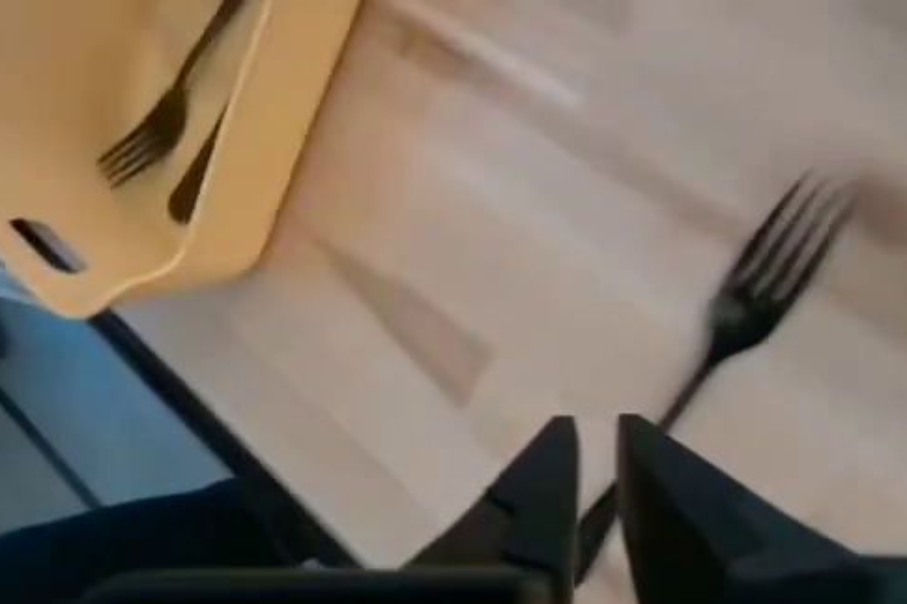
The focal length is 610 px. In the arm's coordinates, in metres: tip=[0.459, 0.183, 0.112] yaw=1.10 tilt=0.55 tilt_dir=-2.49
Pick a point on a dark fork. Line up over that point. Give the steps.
Dark fork: at (754, 318)
Spot straight below the gripper: (731, 353)
Gap right in the picture ≈ 0.006 m
Gap up in the picture ≈ 0.012 m
Picture right, in the arm's axes = (cos(yaw), sin(yaw)) = (cos(1.10), sin(1.10)) = (0.454, 0.891)
Picture up, in the arm's axes = (-sin(yaw), cos(yaw)) = (-0.891, 0.454)
Move = gap right × picture right + gap up × picture up = 0.006 × (0.454, 0.891) + 0.012 × (-0.891, 0.454) = (-0.008, 0.011) m
Goal = tip + move = (0.459, 0.183) + (-0.008, 0.011) = (0.451, 0.194) m
Length of the move = √((-0.008)² + 0.011²) = 0.014 m
Lined up before the move (within 0.02 m)? 0.014 < 0.02, so yes
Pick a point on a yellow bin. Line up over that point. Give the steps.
Yellow bin: at (43, 103)
Spot straight below the gripper: (731, 353)
Gap right in the picture ≈ -0.313 m
Gap up in the picture ≈ 0.106 m
Picture right, in the arm's axes = (cos(yaw), sin(yaw)) = (cos(1.10), sin(1.10)) = (0.454, 0.891)
Picture up, in the arm's axes = (-sin(yaw), cos(yaw)) = (-0.891, 0.454)
Move = gap right × picture right + gap up × picture up = -0.313 × (0.454, 0.891) + 0.106 × (-0.891, 0.454) = (-0.237, -0.231) m
Goal = tip + move = (0.459, 0.183) + (-0.237, -0.231) = (0.222, -0.048) m
Length of the move = √((-0.237)² + (-0.231)²) = 0.331 m
Lined up before the move (within 0.02 m)? 0.331 ≥ 0.02, so no
